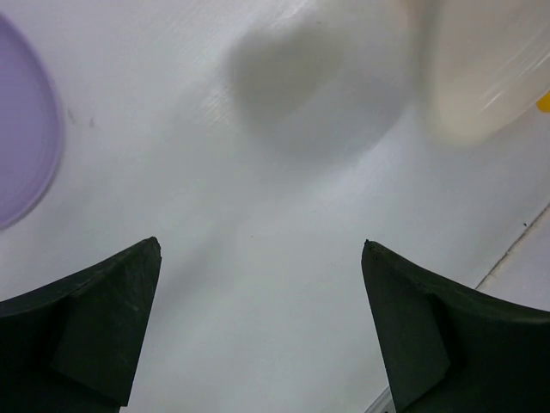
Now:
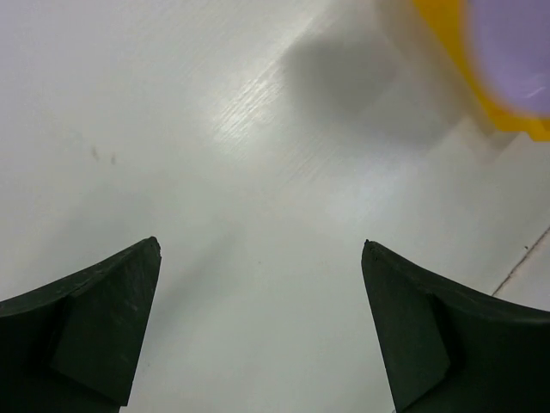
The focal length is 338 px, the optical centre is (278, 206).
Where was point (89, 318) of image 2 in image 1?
on the gripper
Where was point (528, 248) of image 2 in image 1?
[527, 225]
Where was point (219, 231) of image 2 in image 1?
[215, 218]
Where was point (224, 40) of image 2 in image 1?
out of view
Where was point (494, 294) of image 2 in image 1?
[493, 273]
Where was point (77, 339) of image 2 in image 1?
on the gripper
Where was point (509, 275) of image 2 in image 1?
[508, 254]
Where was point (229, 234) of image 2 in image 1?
[225, 221]
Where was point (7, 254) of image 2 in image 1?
out of view
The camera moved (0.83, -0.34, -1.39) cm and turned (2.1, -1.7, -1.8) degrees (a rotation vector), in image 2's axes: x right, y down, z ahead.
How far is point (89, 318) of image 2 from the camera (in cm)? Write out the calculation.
Same point in image 1: it moves with the camera, so can't triangulate
Depth ≈ 9.2 cm
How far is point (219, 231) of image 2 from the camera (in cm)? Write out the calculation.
Same point in image 1: (215, 218)
Lens distortion: small
Without the rotation = (215, 218) rotated by (-2.1, 1.7, 1.8) degrees = (225, 229)
Disparity in x = 225 - 219 = 6 px, too small to triangulate
Depth ≈ 35.5 cm
